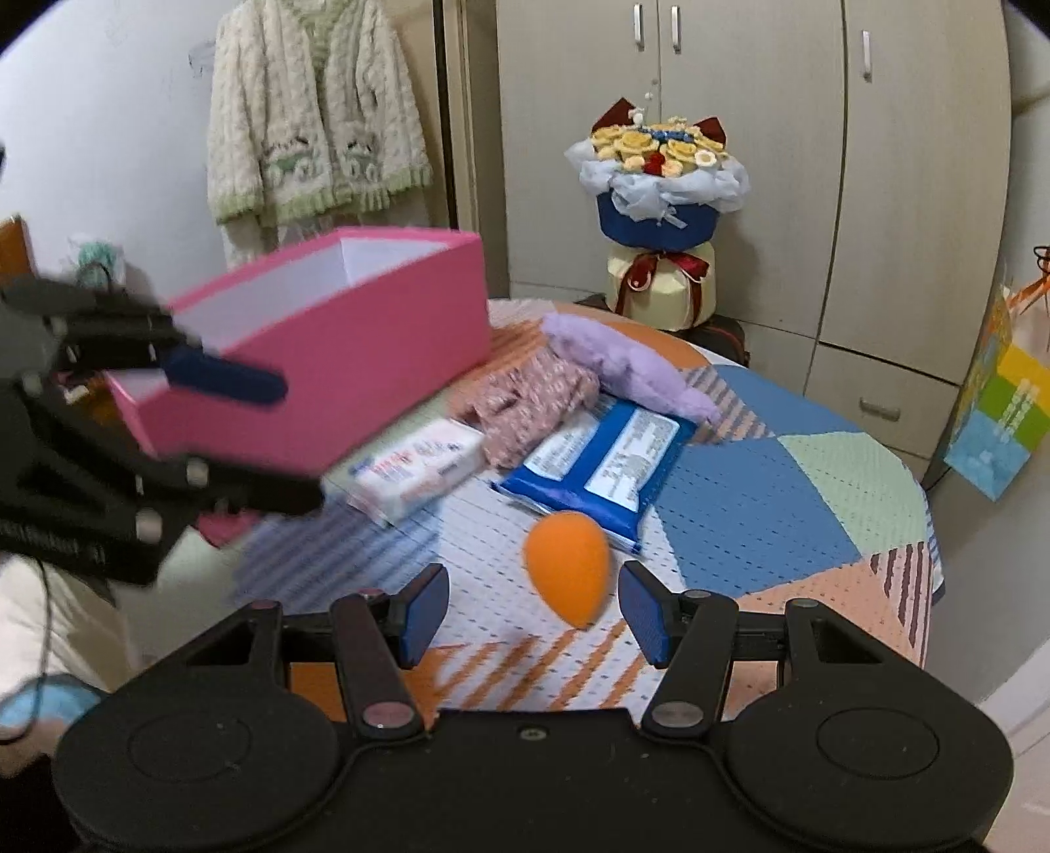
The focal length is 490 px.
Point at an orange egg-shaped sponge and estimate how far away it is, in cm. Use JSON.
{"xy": [568, 566], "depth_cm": 21.0}
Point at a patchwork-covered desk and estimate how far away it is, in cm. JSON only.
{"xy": [788, 499], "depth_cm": 28.0}
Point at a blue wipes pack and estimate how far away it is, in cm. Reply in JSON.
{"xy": [598, 460], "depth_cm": 27.4}
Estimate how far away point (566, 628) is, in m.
0.217
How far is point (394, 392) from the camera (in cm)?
34.4
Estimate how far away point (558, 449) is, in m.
0.278
